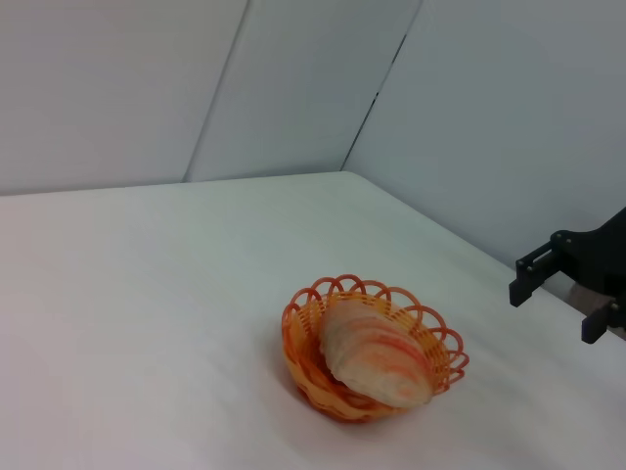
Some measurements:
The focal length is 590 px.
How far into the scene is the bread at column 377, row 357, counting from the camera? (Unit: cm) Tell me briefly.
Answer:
The distance between the lens and the bread at column 377, row 357 is 36.9 cm.
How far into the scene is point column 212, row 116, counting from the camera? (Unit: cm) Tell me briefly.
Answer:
The distance between the lens and point column 212, row 116 is 61.7 cm.
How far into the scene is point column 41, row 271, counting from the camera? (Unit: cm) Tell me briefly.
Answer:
The distance between the lens and point column 41, row 271 is 40.3 cm.
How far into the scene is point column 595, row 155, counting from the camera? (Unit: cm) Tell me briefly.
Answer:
The distance between the lens and point column 595, row 155 is 78.2 cm.
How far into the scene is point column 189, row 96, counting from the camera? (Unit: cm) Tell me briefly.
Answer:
The distance between the lens and point column 189, row 96 is 57.2 cm.
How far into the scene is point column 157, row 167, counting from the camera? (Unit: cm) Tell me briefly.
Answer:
The distance between the lens and point column 157, row 167 is 59.1 cm.
